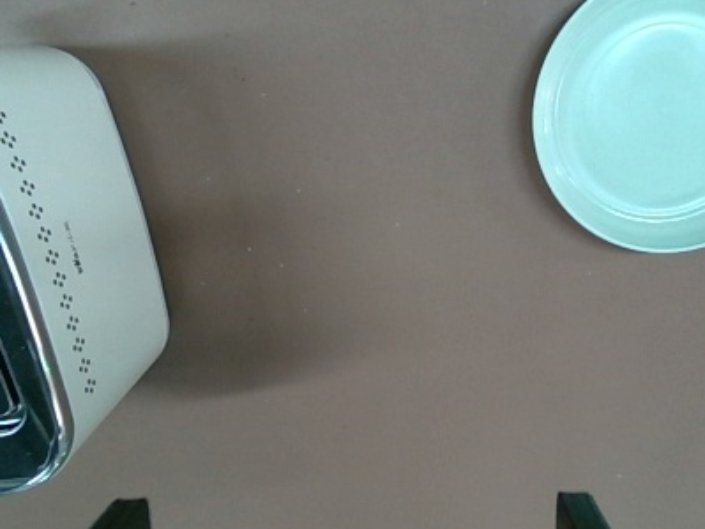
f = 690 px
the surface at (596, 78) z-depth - 467 mm
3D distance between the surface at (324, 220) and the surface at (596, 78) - 222 mm
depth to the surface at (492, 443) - 563 mm
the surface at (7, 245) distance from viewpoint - 356 mm
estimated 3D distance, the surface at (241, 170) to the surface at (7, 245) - 192 mm
